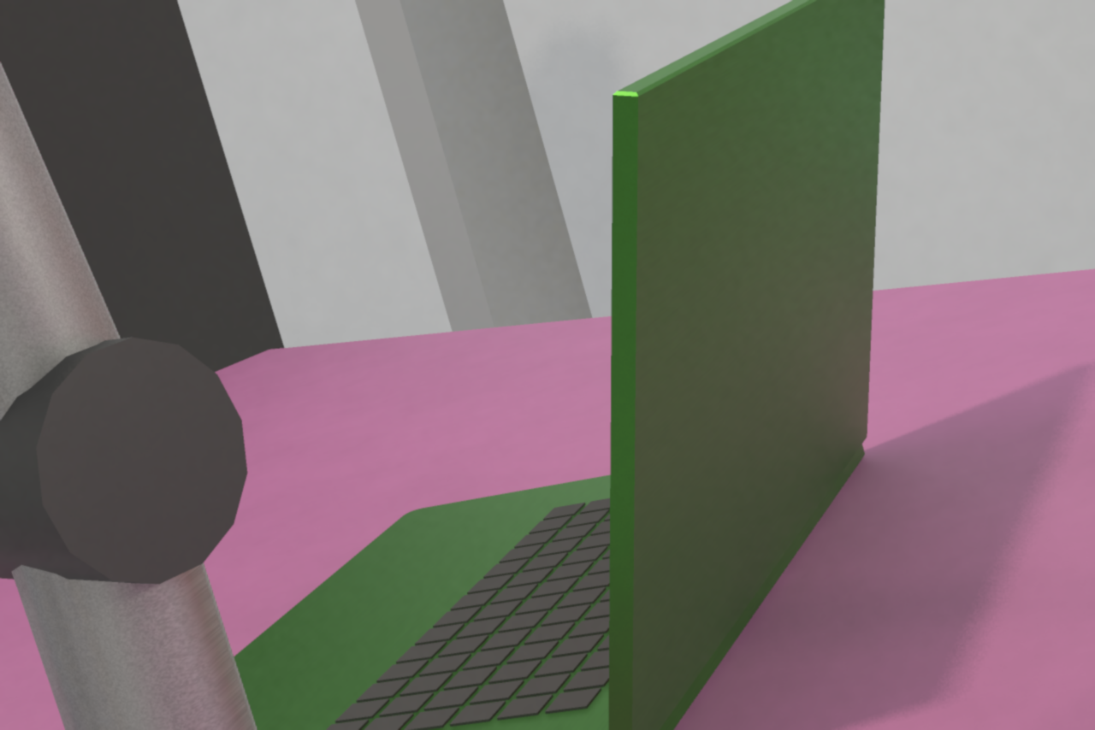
Query: Determine whether the laptop at (691, 424) or the spot at pixel (864, 438) is closer to the camera.
Result: the laptop at (691, 424)
Query: Which one's further back, the spot at pixel (476, 678) or the spot at pixel (533, 59)?
Result: The spot at pixel (533, 59) is deeper.
Query: Give me the direct distance from the spot at pixel (340, 338) to the laptop at (691, 424).
Result: Around 3.20m, point to point.
Query: What distance is there between the spot at pixel (281, 675) and the spot at pixel (476, 678)?
Result: Somewhere around 0.11m.
Query: Compute the norm of the vector from the spot at pixel (533, 59) to the spot at pixel (864, 438).
Result: Approximately 2.73m.
Query: Next, the distance between the spot at pixel (579, 67) and the spot at pixel (877, 378).
Result: roughly 2.56m
